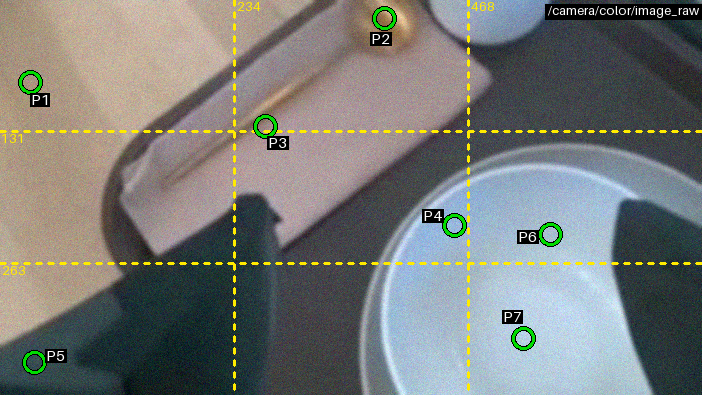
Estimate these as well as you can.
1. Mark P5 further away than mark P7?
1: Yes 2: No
2: No
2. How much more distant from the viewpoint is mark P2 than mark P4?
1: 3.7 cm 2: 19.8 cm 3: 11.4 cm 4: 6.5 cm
3: 11.4 cm
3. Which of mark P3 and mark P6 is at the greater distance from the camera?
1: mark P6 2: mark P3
2: mark P3
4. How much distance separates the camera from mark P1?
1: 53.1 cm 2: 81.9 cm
1: 53.1 cm
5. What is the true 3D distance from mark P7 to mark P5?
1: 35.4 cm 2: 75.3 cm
1: 35.4 cm
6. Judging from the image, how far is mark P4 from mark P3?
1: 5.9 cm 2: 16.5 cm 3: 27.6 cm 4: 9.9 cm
2: 16.5 cm
